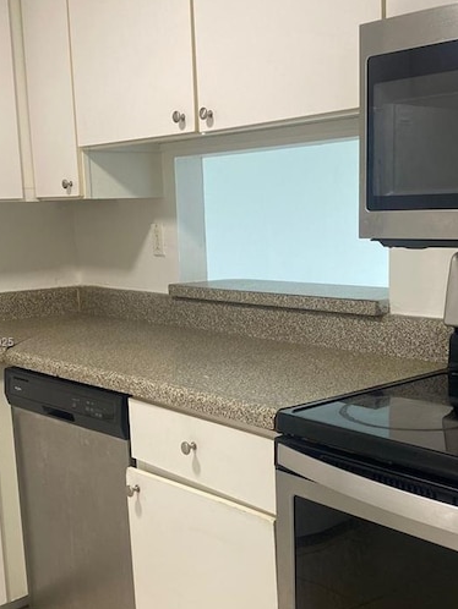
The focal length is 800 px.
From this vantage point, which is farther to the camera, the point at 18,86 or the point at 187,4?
the point at 18,86

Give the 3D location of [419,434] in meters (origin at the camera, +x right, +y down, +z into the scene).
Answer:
(0.30, 0.21, 1.26)

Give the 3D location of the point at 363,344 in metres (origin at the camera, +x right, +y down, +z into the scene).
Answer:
(0.34, 0.10, 2.01)

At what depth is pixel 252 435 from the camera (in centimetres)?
154

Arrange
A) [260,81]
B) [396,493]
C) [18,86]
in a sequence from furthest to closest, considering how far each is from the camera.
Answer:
[18,86] → [260,81] → [396,493]

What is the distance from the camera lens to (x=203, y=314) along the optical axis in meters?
2.52

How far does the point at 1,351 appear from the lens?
232 cm

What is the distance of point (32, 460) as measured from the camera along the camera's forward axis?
2.30 m

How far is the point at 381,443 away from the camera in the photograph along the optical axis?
1241 millimetres

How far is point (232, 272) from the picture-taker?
3.11 m

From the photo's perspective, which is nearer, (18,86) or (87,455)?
(87,455)

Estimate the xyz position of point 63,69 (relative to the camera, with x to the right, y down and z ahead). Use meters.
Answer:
(-0.52, -0.73, 2.54)

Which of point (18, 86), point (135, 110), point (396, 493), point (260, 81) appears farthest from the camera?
point (18, 86)

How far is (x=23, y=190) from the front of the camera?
273 centimetres

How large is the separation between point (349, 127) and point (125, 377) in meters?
0.85

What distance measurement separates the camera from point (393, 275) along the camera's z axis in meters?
1.93

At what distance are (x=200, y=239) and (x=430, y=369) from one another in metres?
1.18

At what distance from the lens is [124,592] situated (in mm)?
1981

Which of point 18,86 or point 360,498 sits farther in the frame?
point 18,86

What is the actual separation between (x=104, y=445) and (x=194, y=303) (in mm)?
724

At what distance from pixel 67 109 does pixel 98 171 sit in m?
0.21

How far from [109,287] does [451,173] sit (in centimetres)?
182

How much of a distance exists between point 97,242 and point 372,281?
4.25 ft
